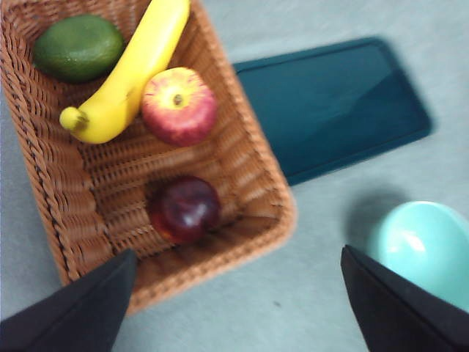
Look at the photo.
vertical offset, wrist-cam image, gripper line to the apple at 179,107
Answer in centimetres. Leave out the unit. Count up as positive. +2.5
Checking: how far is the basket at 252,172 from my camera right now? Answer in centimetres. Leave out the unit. 32.3
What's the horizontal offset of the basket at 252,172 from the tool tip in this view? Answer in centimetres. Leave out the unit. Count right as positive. +1.1
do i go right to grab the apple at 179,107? no
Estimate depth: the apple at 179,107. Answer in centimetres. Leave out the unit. 29.4
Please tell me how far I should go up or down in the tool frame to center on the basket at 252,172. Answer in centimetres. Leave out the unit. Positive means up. -3.9
